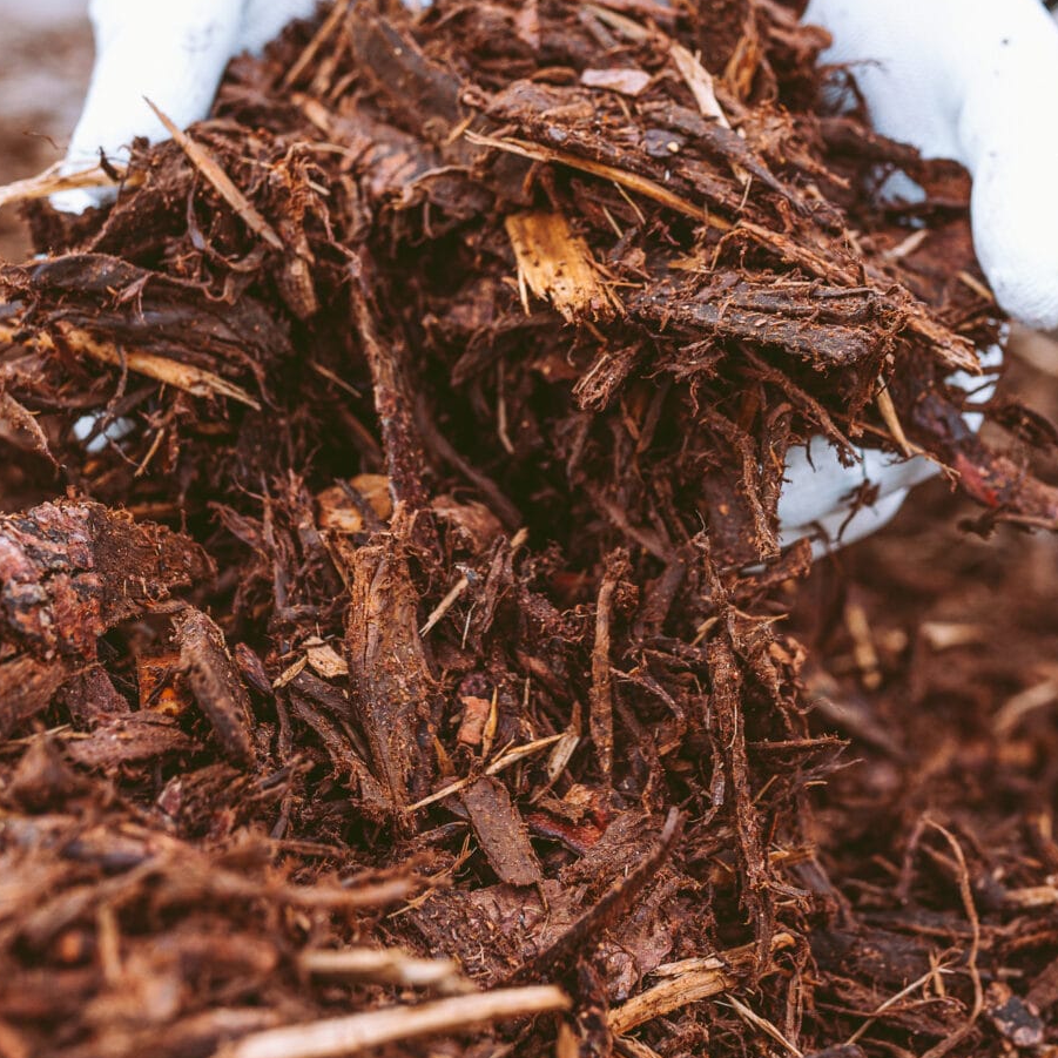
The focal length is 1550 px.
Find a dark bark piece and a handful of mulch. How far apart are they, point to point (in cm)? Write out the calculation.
Dark bark piece: pixel (390, 673), depth: about 34.4 cm
Handful of mulch: pixel (530, 258), depth: about 36.5 cm
Gap in the image plane: about 9.8 cm
Depth gap = 36.5 - 34.4 = 2.1 cm
Straight-line distance = sqrt(gap in the image plane^2 + depth gap^2) = sqrt(9.8^2 + 2.1^2) = 10.0 cm
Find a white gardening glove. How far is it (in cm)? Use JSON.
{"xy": [949, 82], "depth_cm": 42.2}
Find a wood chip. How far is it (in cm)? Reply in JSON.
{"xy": [378, 1028], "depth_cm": 27.7}
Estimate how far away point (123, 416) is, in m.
0.382
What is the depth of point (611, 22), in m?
0.408
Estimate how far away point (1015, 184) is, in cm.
39.0
